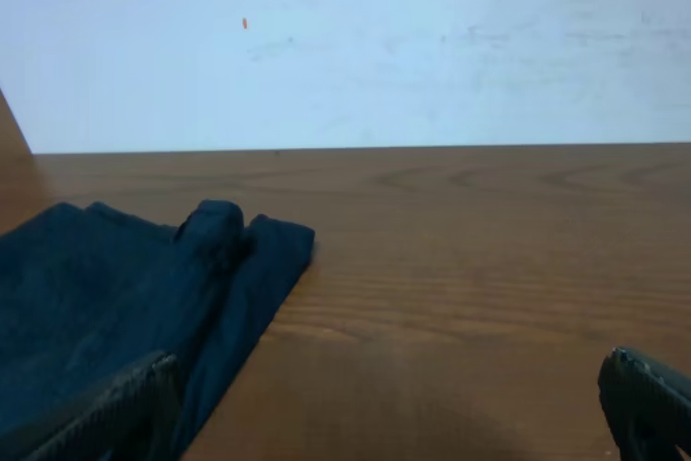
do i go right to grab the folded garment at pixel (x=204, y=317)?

nope

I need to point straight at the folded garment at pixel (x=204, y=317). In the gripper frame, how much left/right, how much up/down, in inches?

left by 4.8 in, then down by 4.5 in

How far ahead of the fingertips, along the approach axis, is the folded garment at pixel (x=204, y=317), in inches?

6.2 in

